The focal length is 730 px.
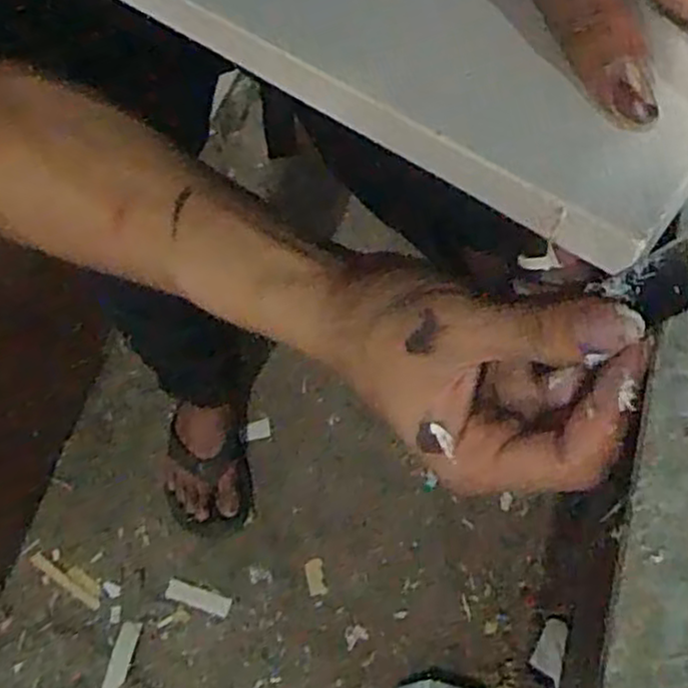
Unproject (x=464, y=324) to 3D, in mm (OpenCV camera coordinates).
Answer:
(37, -6, 223)

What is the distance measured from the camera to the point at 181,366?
1036 mm

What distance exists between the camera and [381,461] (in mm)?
996

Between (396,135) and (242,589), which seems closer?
(396,135)

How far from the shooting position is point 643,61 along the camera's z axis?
200mm

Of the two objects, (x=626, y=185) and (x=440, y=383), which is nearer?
(x=626, y=185)

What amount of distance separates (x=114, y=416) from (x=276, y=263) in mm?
861

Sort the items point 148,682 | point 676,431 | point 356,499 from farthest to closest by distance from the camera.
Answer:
point 356,499, point 148,682, point 676,431

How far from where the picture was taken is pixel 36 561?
940mm

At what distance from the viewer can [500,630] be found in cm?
88.3

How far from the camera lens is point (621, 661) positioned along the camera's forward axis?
0.158 metres

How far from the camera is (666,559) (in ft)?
0.546

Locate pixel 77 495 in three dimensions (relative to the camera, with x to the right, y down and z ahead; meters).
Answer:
(-0.346, 0.197, 1.000)

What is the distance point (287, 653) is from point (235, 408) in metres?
0.325

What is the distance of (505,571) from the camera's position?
2.996 ft

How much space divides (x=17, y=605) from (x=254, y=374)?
398 mm

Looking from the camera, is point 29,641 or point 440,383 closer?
point 440,383

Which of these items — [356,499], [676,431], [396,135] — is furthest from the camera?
[356,499]

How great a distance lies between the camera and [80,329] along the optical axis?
3.522 feet

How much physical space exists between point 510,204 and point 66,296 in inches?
37.78

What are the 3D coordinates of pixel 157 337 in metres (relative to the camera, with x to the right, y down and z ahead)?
(-0.253, -0.009, 1.028)

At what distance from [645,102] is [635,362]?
7.4cm
